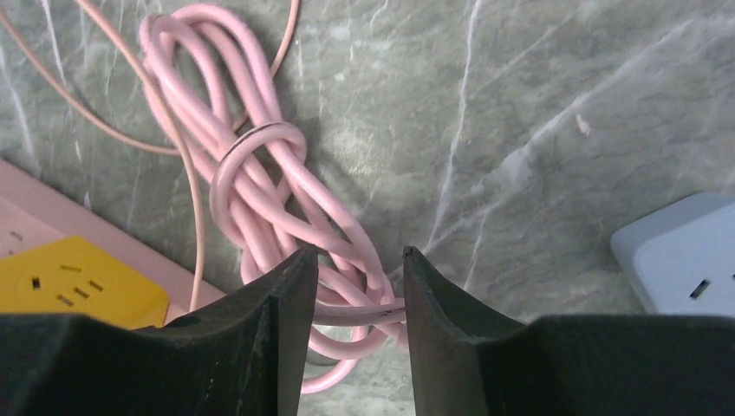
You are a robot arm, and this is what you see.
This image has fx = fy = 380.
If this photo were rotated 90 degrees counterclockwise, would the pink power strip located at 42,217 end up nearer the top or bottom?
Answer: bottom
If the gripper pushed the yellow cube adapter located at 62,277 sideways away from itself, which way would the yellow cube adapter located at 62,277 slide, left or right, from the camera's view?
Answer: left
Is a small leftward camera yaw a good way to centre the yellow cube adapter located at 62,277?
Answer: yes
